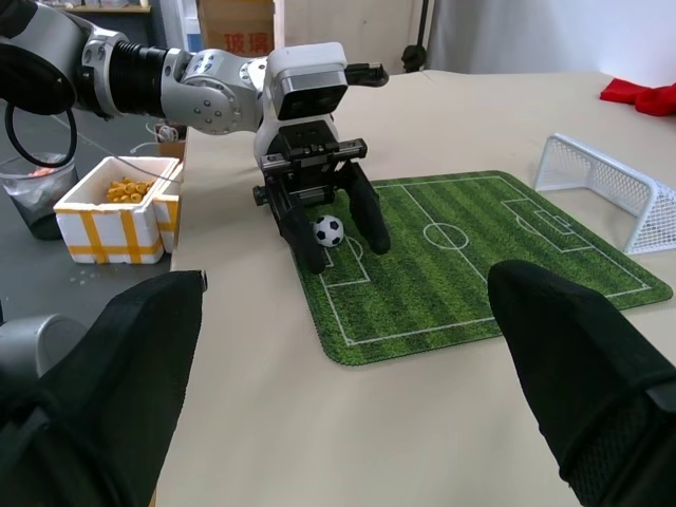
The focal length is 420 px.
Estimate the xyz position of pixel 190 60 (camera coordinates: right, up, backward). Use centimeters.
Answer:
(-11.9, 16.1, -34.7)

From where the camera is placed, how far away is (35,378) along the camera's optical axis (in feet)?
1.12

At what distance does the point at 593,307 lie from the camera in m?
0.07

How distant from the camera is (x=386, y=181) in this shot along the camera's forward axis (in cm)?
39.2

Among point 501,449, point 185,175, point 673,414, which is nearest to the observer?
point 673,414

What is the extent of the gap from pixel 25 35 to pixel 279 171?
0.20 m

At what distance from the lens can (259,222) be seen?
12.99 inches

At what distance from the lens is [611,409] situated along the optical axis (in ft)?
0.21

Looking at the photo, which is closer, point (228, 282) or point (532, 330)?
point (532, 330)

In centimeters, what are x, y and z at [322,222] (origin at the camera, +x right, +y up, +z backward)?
(-0.7, 2.1, -29.1)

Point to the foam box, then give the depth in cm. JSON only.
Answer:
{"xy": [110, 211], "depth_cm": 142.7}

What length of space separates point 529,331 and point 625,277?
0.26m

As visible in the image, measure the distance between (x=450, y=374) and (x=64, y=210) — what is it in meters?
1.56

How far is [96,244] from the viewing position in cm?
150.1

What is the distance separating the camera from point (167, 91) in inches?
13.12

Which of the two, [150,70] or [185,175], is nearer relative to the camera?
[150,70]

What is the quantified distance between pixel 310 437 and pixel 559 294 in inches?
5.52

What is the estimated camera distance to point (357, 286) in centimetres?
26.7

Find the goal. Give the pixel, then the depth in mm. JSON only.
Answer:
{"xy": [601, 190], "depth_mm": 387}
